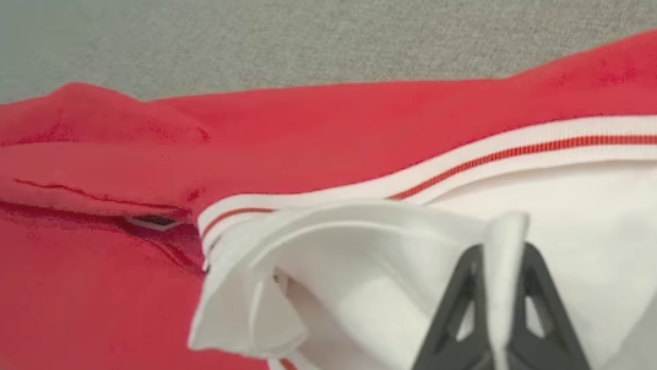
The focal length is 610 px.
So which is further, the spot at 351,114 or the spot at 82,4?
The spot at 82,4.
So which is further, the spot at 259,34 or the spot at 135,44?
The spot at 135,44.
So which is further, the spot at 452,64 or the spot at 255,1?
The spot at 255,1.
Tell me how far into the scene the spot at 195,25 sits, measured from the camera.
376mm.
